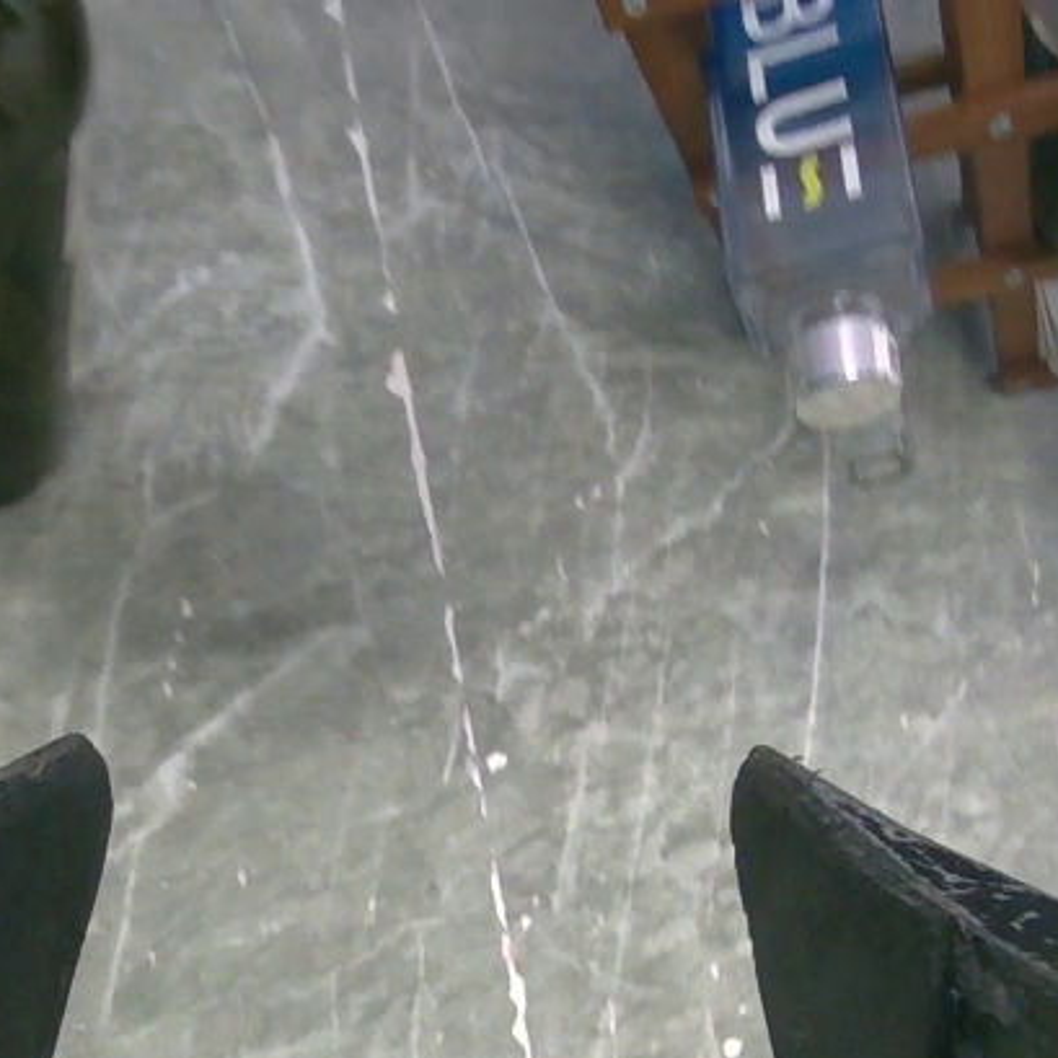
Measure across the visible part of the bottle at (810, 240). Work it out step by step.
Real size ≈ 5.9 cm
Edge pixels: (724, 252), (919, 227)
Size in the image = √((919 - 724)² + (252 - 227)²) = 197 px
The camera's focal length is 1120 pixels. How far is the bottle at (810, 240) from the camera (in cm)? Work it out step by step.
Distance from the camera = focal length × real size / size in the image = 1120 × 5.9 / 197 = 33.5 cm
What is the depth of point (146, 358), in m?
0.43
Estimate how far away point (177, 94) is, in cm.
47.2
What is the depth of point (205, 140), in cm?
47.0
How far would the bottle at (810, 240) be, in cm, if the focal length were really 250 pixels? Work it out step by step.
Distance from the camera = focal length × real size / size in the image = 250 × 5.9 / 197 = 7.5 cm
